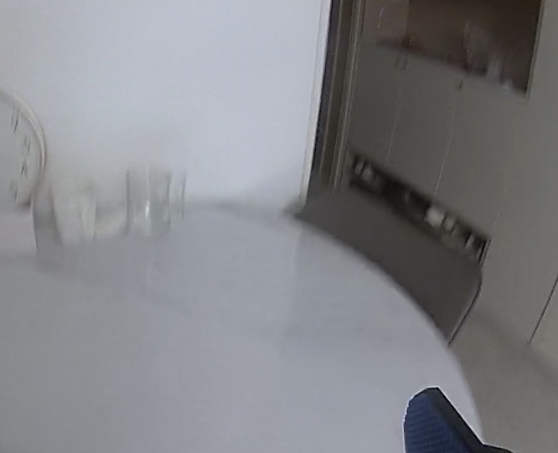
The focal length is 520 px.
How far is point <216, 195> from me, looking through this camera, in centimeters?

115.9 centimeters.

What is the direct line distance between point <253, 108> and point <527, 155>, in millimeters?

1378 millimeters.

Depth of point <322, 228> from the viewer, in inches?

42.8 inches.

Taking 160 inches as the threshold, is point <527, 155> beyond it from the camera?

No.

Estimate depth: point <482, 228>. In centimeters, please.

223.6 centimeters.

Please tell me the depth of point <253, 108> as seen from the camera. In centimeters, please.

111.1 centimeters.

